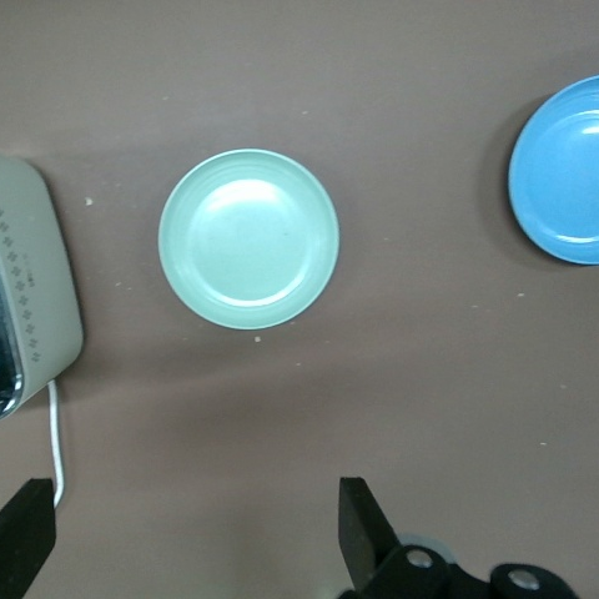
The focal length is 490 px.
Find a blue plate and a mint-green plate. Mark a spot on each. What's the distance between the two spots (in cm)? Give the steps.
Blue plate: pixel (567, 162), depth: about 52.7 cm
Mint-green plate: pixel (247, 236), depth: about 55.3 cm
Gap in the image plane: about 36.0 cm
Depth gap = 55.3 - 52.7 = 2.6 cm
Total distance = sqrt(gap in the image plane^2 + depth gap^2) = sqrt(36.0^2 + 2.6^2) = 36.1 cm
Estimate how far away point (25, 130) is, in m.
0.545
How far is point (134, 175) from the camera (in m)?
0.551
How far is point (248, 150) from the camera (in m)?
0.519
